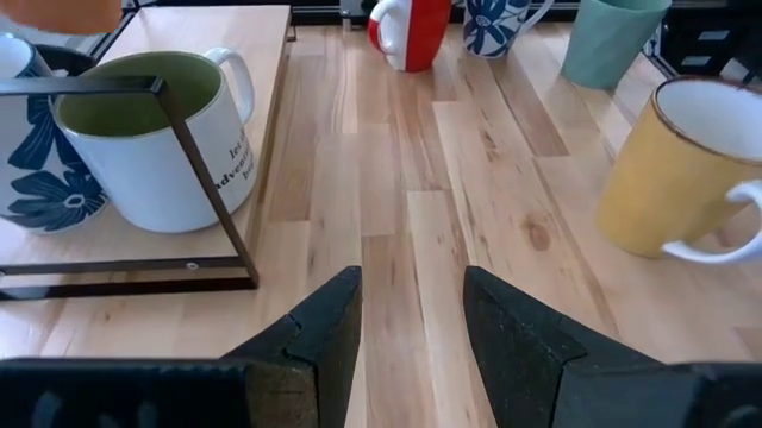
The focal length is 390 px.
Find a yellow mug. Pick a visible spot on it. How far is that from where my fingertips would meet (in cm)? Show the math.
Where the fingertips would meet: at (419, 284), depth ≈ 11.0 cm
Yellow mug: at (686, 172), depth ≈ 24.8 cm
Ahead = object depth − fingertip depth = 24.8 − 11.0 = 13.8 cm
Right of the fingertips ≈ 18.7 cm
Down from the fingertips ≈ -4.8 cm
Total distance = √(ahead² + right² + down²) = √(13.8² + 18.7² + (-4.8)²) = 23.7 cm
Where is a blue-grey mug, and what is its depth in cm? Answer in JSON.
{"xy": [495, 21], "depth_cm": 47.7}
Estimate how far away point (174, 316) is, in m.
0.28
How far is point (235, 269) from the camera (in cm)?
29.4
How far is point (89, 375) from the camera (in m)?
0.04
